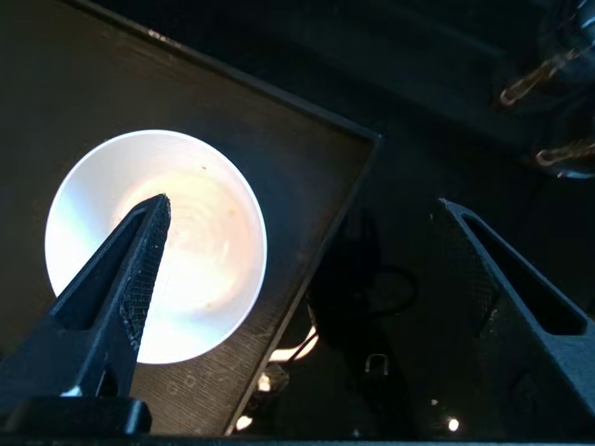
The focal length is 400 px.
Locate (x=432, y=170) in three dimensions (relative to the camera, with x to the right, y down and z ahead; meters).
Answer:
(0.081, -0.032, 0.249)

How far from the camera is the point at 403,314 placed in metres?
0.248

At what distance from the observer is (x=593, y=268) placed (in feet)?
0.795

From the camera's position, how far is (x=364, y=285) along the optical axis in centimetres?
25.0

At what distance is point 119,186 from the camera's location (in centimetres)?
22.9

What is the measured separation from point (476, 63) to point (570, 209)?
0.335ft

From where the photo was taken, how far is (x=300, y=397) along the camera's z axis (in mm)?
251

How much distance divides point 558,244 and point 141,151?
24.6 cm

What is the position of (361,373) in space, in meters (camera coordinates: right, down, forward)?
(0.039, 0.093, 0.250)

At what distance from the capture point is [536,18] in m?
0.247

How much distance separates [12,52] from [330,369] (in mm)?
300

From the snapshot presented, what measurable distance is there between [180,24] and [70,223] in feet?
0.481

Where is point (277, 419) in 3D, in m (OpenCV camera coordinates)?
(-0.013, 0.124, 0.251)

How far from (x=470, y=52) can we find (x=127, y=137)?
206 millimetres

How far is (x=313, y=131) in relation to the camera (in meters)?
0.246

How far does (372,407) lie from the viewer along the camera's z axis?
249 millimetres

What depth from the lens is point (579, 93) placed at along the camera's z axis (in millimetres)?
246
